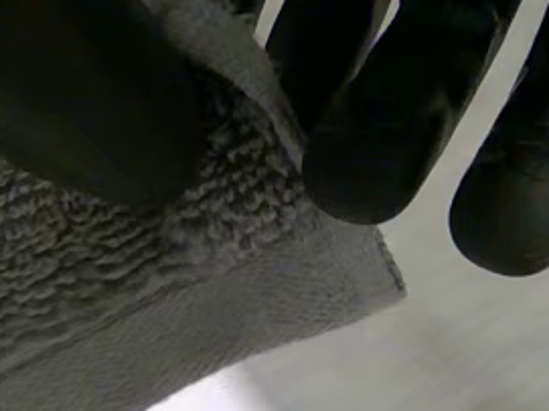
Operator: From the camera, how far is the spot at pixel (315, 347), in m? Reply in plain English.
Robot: Estimated at 0.635 meters.
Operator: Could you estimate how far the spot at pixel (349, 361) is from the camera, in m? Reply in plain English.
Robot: Depth: 0.623 meters.
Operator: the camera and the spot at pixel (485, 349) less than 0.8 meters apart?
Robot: yes
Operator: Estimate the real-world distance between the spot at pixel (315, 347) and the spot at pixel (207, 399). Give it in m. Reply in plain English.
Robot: approx 0.095 meters
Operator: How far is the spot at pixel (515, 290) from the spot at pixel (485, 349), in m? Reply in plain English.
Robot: About 0.048 meters, straight-line.
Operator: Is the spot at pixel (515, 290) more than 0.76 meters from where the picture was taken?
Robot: no
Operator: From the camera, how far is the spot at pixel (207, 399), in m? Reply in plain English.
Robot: Roughly 0.612 meters from the viewpoint.
